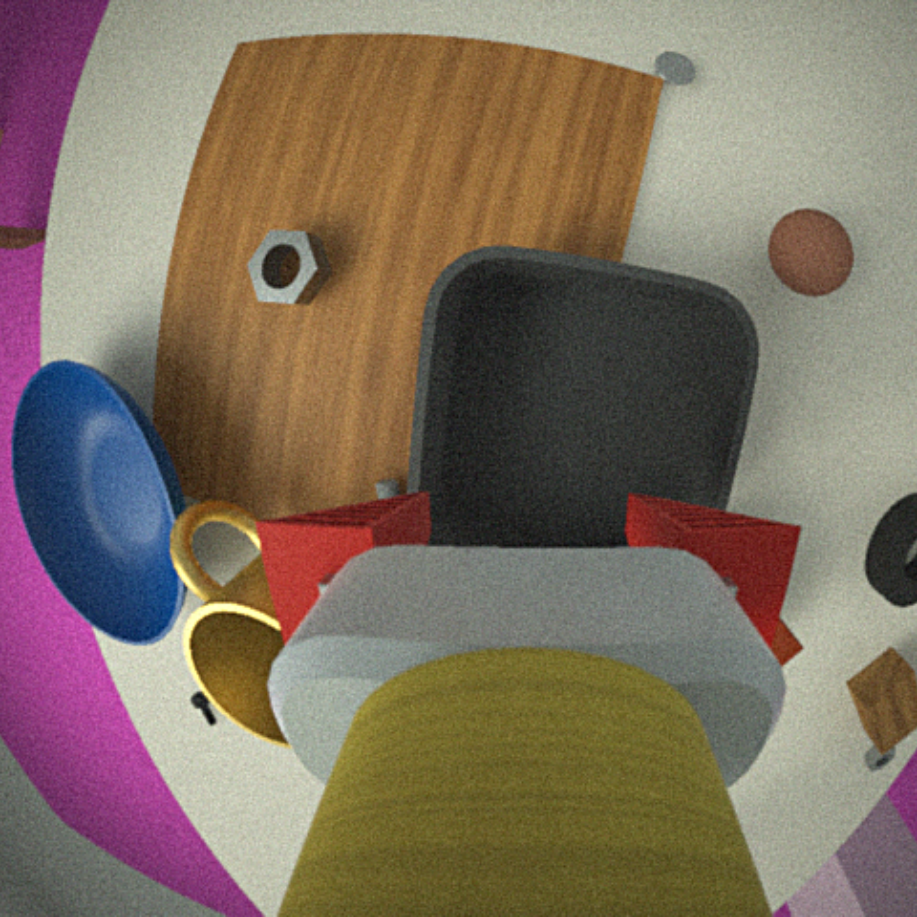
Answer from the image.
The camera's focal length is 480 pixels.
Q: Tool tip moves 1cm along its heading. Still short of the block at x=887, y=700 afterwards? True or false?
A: True.
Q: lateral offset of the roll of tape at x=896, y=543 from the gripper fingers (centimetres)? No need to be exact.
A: Right 20cm.
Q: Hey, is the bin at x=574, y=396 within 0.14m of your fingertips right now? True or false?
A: True.
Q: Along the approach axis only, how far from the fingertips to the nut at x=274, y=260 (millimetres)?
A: Around 51mm.
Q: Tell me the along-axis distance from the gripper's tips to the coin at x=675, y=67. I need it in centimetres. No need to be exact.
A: Around 6cm.
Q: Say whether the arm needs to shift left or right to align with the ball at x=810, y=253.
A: Right.
